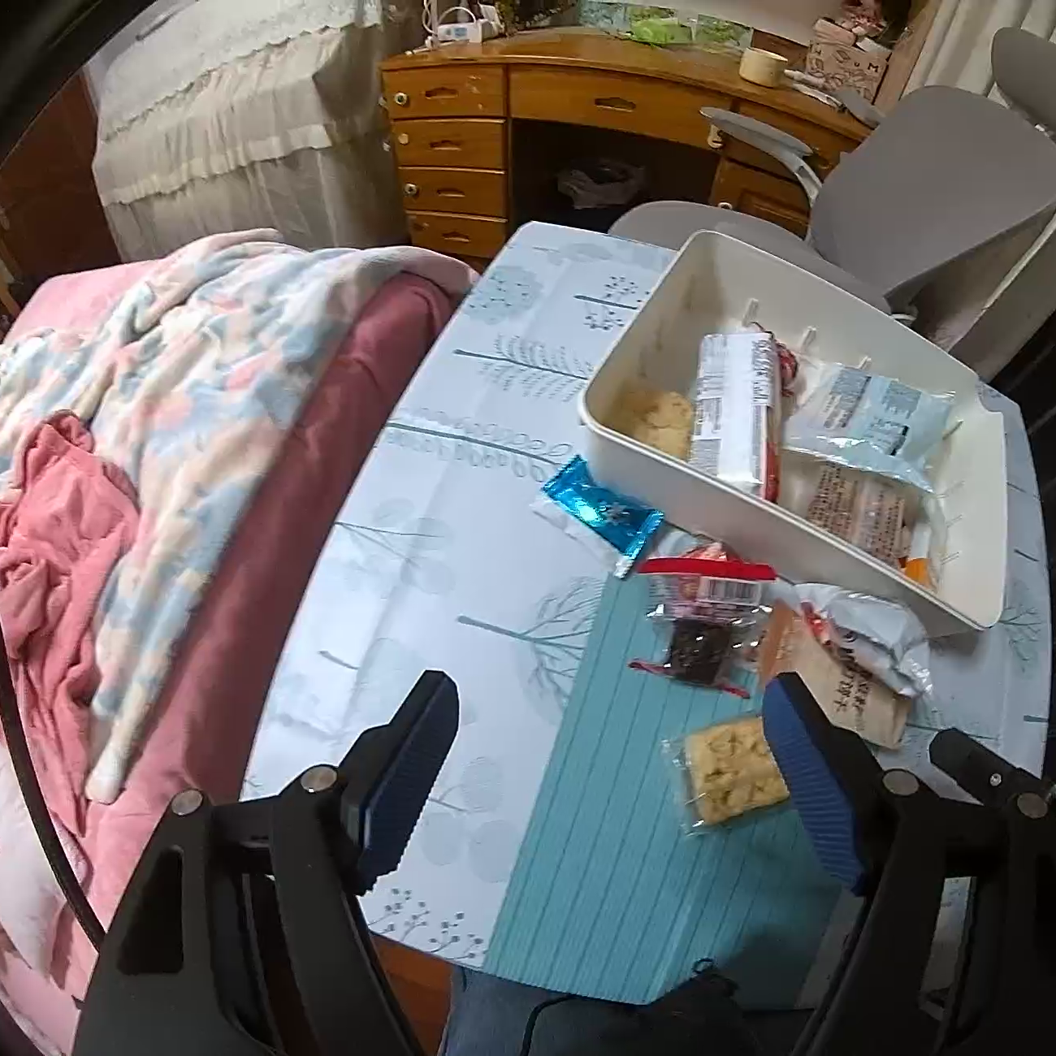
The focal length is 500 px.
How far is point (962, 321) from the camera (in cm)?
48.4
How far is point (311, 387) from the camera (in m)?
0.50
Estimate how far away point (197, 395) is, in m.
0.48
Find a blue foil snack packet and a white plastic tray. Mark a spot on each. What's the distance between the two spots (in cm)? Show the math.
Blue foil snack packet: at (596, 515), depth: about 32.8 cm
White plastic tray: at (713, 280), depth: about 39.1 cm
Difference in the image plane: about 23.9 cm
Depth difference = 39.1 - 32.8 = 6.3 cm
Distance = sqrt(difference in the image plane^2 + depth difference^2) = sqrt(23.9^2 + 6.3^2) = 24.7 cm
